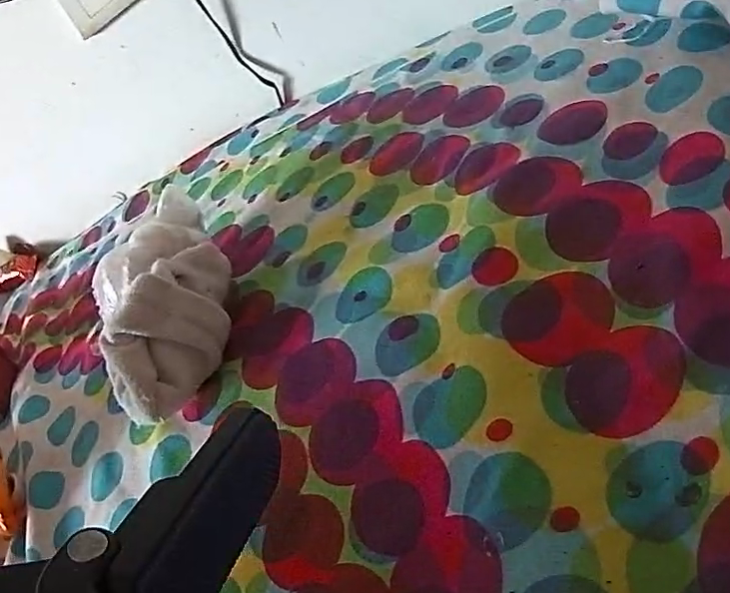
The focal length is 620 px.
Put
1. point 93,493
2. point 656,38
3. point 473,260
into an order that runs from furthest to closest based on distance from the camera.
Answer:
1. point 93,493
2. point 656,38
3. point 473,260

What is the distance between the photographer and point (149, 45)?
36.9 centimetres

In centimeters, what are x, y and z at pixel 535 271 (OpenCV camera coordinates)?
(5.2, -0.8, 18.1)

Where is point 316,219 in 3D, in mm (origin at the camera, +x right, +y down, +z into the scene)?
(-23, -34, 279)

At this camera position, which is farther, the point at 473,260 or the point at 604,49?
the point at 604,49

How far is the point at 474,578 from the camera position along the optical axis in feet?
0.433

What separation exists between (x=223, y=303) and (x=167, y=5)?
0.212m

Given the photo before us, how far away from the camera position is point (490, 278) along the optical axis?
19.0 cm

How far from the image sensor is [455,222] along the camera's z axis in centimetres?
22.0

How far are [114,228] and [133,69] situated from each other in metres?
0.117

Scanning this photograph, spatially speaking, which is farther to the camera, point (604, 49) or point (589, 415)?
point (604, 49)

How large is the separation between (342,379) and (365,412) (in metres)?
0.019

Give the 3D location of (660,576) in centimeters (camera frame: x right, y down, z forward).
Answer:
(5.7, 6.0, 10.8)

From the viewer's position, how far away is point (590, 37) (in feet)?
0.839

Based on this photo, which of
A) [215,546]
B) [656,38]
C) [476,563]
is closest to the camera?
[215,546]

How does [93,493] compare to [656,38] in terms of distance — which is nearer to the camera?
[656,38]

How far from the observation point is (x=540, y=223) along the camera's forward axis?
19.3 centimetres

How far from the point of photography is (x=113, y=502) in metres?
0.236

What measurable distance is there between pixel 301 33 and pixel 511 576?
32.9 centimetres

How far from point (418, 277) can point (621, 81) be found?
0.380 ft

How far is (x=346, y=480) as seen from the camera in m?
0.176

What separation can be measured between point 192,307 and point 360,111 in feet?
0.493

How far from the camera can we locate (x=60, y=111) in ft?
1.348
